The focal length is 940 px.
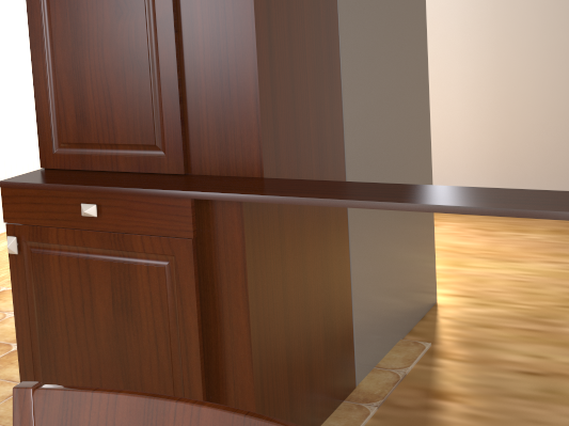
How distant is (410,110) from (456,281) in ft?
3.20

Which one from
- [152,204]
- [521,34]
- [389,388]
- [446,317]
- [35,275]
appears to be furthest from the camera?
[521,34]

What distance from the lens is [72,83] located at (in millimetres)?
2630

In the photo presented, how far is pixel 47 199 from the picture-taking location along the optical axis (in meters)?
2.55

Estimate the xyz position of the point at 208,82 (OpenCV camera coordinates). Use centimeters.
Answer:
(-20, -34, 247)

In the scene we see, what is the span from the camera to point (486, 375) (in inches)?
127

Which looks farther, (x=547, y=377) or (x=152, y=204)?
(x=547, y=377)

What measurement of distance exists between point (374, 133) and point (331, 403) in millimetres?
886

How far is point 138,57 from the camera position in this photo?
2.51m

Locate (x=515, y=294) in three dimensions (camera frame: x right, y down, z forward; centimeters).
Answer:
(93, 32, 402)

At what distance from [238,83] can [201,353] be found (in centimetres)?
70

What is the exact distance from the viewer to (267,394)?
2544mm

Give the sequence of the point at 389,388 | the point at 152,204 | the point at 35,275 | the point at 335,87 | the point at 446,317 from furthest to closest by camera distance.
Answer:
the point at 446,317 → the point at 389,388 → the point at 335,87 → the point at 35,275 → the point at 152,204

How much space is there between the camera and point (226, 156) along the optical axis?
2.49 meters

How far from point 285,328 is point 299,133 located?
1.75ft

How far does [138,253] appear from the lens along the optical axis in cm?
246

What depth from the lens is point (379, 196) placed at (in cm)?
218

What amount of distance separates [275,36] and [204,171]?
41cm

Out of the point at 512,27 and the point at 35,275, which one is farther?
the point at 512,27

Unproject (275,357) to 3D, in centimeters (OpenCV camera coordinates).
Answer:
(-3, 38, 258)

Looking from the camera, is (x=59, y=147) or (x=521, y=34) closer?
(x=59, y=147)

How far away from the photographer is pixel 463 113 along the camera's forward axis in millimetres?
5629

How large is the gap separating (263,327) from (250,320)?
80 mm
